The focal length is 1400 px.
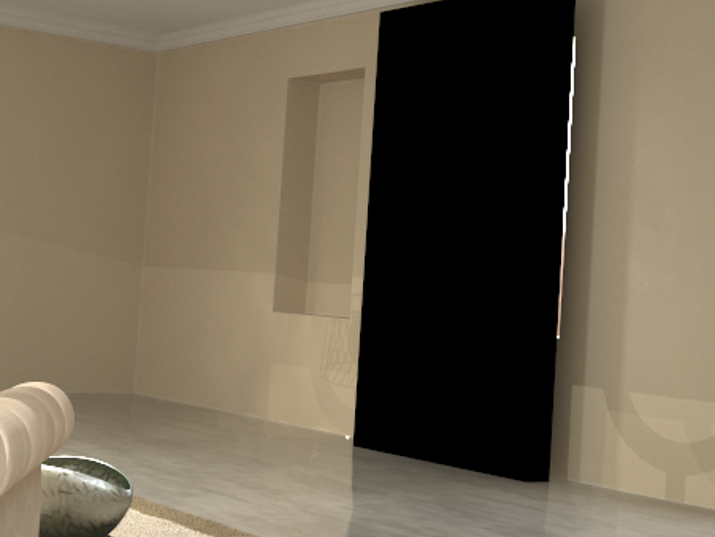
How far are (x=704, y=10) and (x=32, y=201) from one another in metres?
4.51

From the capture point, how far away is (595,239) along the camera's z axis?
6121 mm

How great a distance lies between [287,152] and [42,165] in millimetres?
1699

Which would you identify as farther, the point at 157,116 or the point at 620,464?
the point at 157,116

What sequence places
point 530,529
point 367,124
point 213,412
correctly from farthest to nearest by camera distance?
point 213,412
point 367,124
point 530,529

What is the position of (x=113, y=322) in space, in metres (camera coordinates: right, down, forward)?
(-1.57, 0.35, 8.99)

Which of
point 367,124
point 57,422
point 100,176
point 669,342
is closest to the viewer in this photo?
point 57,422

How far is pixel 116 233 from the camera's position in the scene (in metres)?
8.98

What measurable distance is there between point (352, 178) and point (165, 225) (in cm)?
164

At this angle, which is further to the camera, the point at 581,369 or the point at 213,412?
the point at 213,412

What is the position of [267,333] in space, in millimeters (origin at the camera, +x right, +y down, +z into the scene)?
(-515, 368, 7975)

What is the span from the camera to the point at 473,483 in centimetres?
581

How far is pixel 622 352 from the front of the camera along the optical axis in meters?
5.97

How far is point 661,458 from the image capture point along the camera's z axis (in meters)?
5.78

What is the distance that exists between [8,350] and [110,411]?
110cm

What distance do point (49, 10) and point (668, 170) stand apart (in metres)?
4.32

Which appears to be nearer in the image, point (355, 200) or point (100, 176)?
point (355, 200)

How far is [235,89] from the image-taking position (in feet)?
27.5

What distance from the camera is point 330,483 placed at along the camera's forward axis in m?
5.49

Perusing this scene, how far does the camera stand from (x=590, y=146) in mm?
6168

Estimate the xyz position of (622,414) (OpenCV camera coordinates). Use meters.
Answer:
(1.10, 0.60, 5.95)

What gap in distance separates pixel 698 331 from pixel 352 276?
7.28 ft

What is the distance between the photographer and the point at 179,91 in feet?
29.2
